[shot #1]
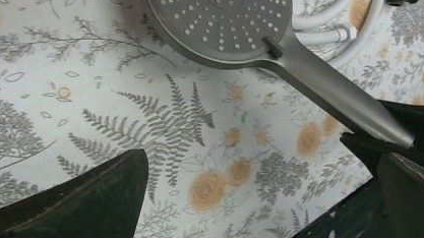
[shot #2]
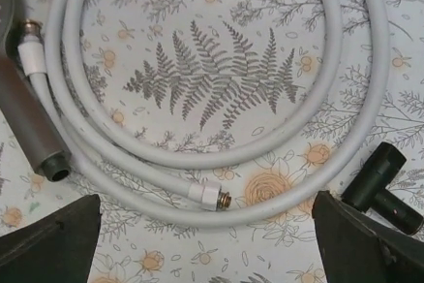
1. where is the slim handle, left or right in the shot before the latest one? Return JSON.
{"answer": "right"}
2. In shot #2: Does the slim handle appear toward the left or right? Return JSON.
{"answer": "left"}
